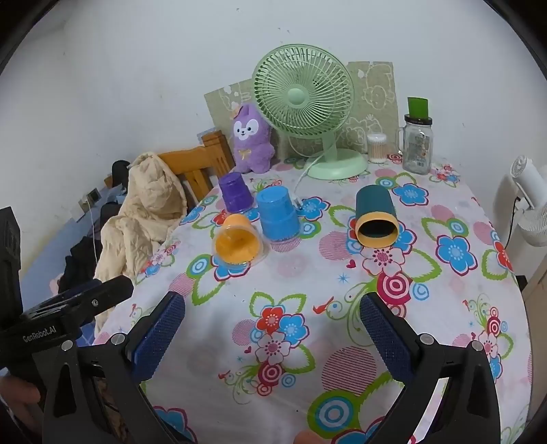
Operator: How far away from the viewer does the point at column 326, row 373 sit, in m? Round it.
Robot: 0.18m
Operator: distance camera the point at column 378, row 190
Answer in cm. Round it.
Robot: 31cm
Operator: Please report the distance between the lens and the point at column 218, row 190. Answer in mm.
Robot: 594mm
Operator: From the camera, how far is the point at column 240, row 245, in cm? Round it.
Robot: 35cm
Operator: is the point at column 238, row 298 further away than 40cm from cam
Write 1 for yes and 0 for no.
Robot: 0
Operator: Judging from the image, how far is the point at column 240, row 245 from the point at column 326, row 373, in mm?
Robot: 240mm
